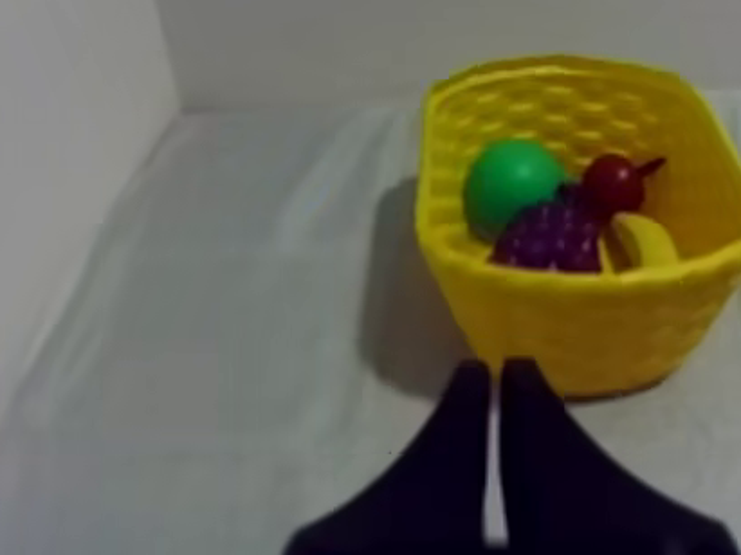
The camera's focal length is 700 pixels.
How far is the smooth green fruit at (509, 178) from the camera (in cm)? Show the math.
Physical span ≈ 7.3 cm
Endpoints: (465, 210), (549, 151)
Span in the image = sqrt((549 - 465)^2 + (210 - 151)^2) = 103 px
Depth = focal length * physical span / span in the image = 700 * 7.3 / 103 = 49.6 cm
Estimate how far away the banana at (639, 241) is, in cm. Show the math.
Physical span ≈ 3.3 cm
Endpoints: (622, 249), (667, 230)
Span in the image = sqrt((667 - 622)^2 + (249 - 230)^2) = 49 px
Depth = focal length * physical span / span in the image = 700 * 3.3 / 49 = 47.1 cm
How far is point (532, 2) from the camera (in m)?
0.65
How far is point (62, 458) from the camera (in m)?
0.38
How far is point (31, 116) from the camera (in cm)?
45.5
